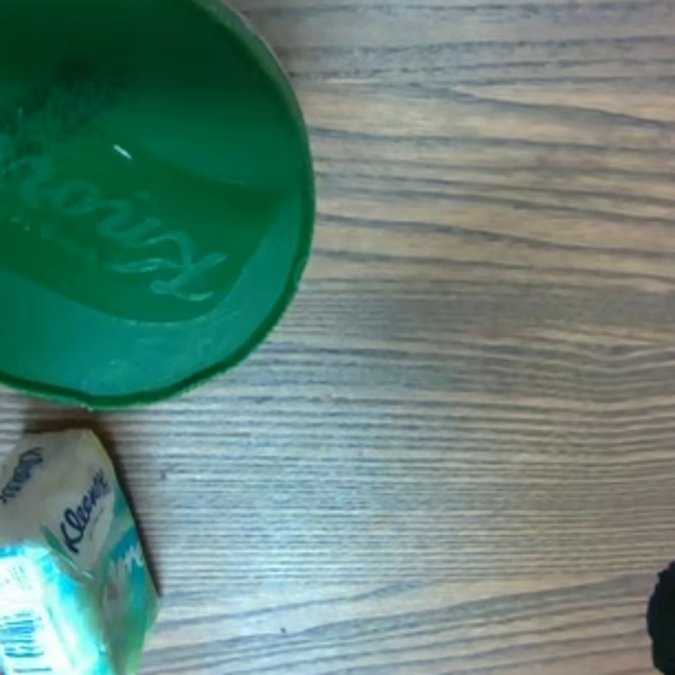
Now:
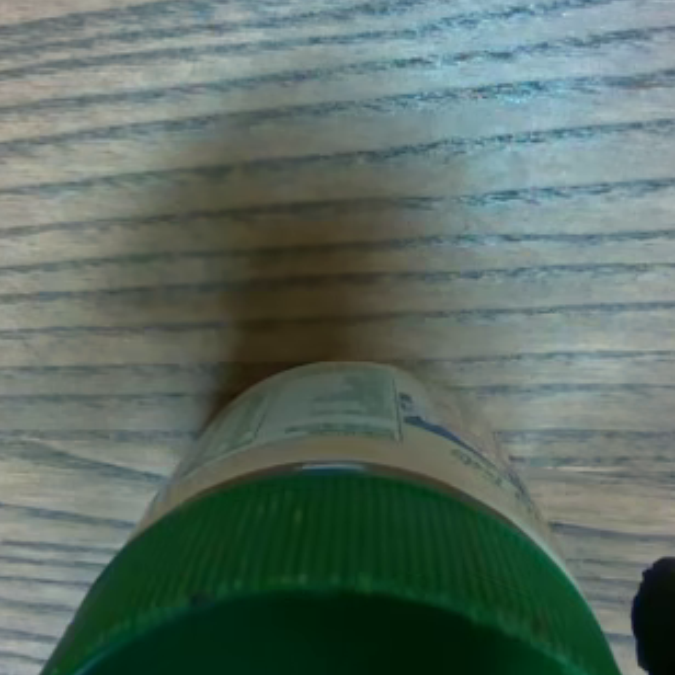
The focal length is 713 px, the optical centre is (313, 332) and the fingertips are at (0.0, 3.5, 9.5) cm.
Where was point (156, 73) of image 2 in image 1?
out of view
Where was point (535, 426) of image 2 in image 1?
[307, 44]
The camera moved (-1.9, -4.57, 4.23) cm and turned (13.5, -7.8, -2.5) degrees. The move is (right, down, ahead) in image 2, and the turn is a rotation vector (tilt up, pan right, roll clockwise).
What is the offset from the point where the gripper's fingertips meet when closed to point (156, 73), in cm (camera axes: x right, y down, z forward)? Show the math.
Same point in image 1: out of view, so can't triangulate
Estimated depth ≈ 13.3 cm
Right of the camera = (x - centre x) * depth / focal length = (156 - 313) * 13.3 / 713 = -2.9 cm
Down from the camera = (y - centre y) * depth / focal length = (73 - 332) * 13.3 / 713 = -4.8 cm
Offset = (right, down, depth) - fingertips = (-2.9, -4.8, 13.3) - (0.0, 3.5, 9.5) = (-2.9, -8.3, 3.8) cm
If I closed now, would that point be between the fingertips? no
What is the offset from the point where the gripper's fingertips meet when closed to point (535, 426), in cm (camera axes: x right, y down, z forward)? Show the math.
Same point in image 1: (307, 44)
Lens distortion: small
Corrected for the turn = (307, 44) rotated by (-13.5, 7.8, 2.5) degrees = (411, 226)
Shift in y = 226 - 426 = -200 px
Pixels from centre = 226 - 332 = -106 px
Depth = (focal length * move down - pixels from centre * move ahead) / shift = (713 * (-4.57) - (-106) * 4.23) / (-200) = (-3258.41 - (-448.38)) / (-200) = -2810.03 / (-200) = 14.1 cm
Right of the camera = (x - centre x) * depth / focal length = (535 - 313) * 14.1 / 713 = 4.4 cm
Down from the camera = (y - centre y) * depth / focal length = (426 - 332) * 14.1 / 713 = 1.9 cm
Offset = (right, down, depth) - fingertips = (4.4, 1.9, 14.1) - (0.0, 3.5, 9.5) = (4.4, -1.6, 4.6) cm
If I closed now, would that point be between the fingertips? no
